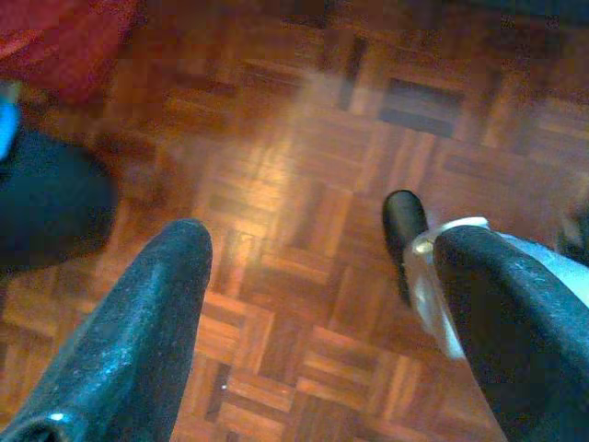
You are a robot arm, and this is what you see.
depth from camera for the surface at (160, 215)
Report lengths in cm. 71.0 cm
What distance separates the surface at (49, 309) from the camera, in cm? 75.0 cm
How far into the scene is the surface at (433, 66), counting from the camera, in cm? 62.7 cm
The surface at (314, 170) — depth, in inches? 26.3 in
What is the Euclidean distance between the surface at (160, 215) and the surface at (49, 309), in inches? 12.1 in
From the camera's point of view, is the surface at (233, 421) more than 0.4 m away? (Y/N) Y
